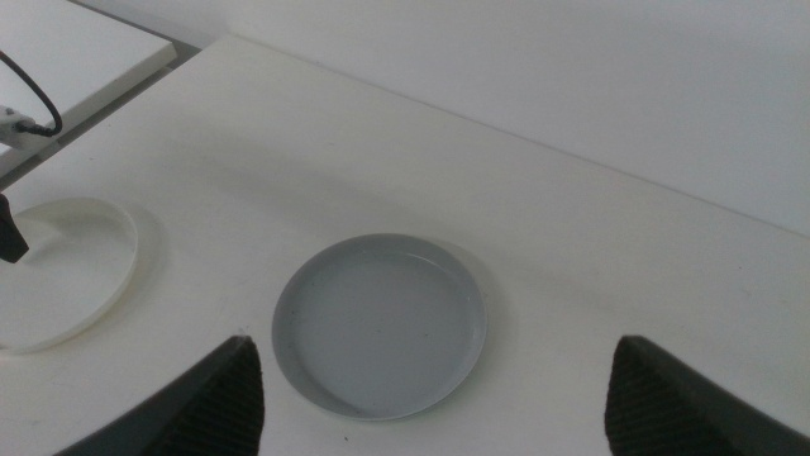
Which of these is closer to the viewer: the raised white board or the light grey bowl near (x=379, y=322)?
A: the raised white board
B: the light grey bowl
B

